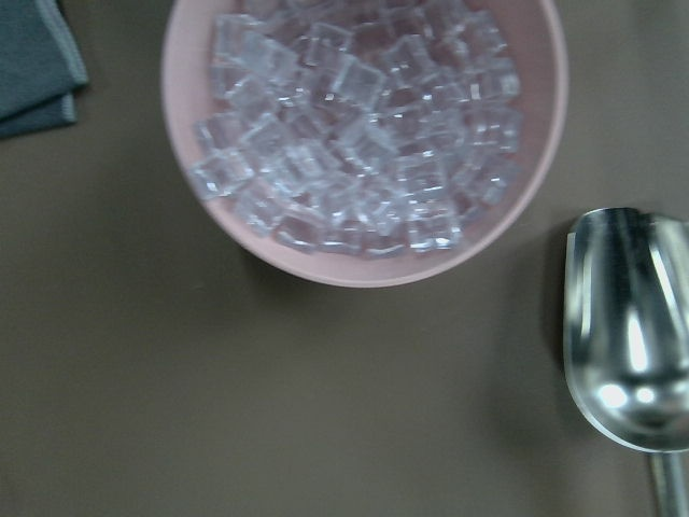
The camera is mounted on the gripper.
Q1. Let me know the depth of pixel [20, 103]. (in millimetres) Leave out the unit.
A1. 366

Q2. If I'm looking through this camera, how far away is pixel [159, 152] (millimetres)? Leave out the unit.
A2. 365

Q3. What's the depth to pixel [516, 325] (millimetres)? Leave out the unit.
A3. 346

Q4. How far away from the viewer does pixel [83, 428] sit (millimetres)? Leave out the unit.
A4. 394

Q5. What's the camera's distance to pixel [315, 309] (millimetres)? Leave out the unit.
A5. 363

